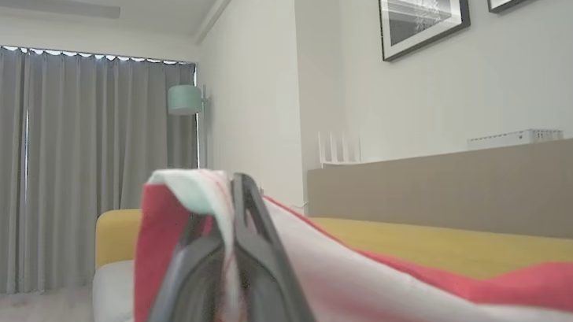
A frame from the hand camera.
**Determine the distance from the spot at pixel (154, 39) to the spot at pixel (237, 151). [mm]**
1658 mm

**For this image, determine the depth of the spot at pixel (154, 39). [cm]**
357.3 cm

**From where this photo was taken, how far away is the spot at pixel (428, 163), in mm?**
1273 mm

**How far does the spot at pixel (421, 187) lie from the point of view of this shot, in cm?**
130.2 cm

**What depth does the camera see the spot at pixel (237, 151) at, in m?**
2.757 m

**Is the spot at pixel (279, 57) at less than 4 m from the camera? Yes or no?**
Yes

